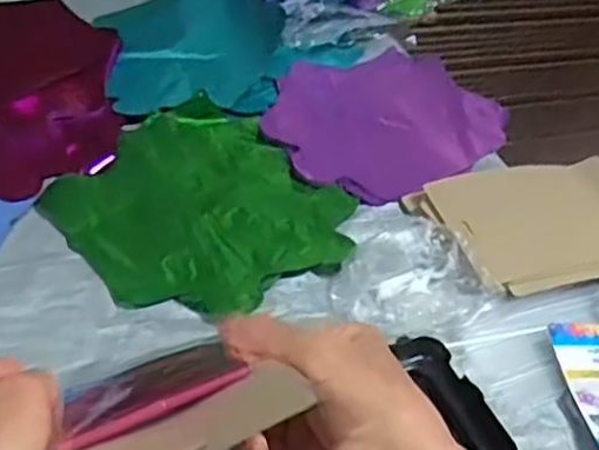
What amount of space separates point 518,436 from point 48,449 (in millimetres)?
326

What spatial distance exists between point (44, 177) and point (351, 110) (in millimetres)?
316

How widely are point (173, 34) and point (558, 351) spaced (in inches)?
22.35

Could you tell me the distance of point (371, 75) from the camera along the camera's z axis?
0.840 m

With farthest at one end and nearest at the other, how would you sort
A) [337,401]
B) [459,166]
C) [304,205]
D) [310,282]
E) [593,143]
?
1. [593,143]
2. [459,166]
3. [304,205]
4. [310,282]
5. [337,401]

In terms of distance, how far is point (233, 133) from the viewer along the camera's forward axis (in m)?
0.724

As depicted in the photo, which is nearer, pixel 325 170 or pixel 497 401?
pixel 497 401

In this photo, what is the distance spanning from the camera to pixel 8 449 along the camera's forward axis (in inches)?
11.31

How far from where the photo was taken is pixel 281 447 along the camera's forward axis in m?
0.369

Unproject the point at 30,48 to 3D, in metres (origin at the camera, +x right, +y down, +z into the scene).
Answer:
(-0.290, -0.189, 0.800)

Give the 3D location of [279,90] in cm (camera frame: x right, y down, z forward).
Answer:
(-2.1, -14.4, 80.1)

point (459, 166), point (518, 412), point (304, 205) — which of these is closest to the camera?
point (518, 412)

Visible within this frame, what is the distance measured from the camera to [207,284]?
570mm

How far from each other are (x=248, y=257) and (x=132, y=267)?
0.298ft

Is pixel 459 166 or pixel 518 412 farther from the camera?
pixel 459 166

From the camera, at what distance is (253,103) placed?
2.547 feet

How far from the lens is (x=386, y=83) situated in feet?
2.710

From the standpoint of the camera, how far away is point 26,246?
0.588m

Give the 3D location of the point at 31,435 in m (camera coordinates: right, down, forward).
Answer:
(-0.109, 0.085, 0.301)

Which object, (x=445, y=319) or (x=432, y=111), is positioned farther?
(x=432, y=111)

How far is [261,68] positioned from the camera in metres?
0.827

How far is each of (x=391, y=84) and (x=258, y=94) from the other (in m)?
0.149

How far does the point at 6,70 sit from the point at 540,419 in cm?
60.2
